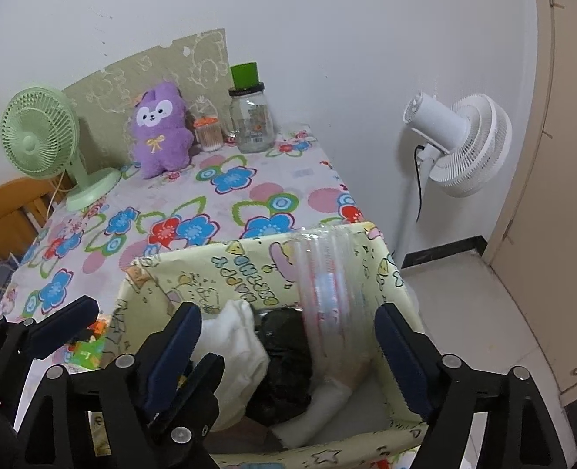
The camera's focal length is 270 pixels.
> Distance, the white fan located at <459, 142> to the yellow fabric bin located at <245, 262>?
23.2 inches
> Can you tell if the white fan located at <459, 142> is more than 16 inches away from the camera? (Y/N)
Y
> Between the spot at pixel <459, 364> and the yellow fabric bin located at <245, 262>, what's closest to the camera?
the spot at pixel <459, 364>
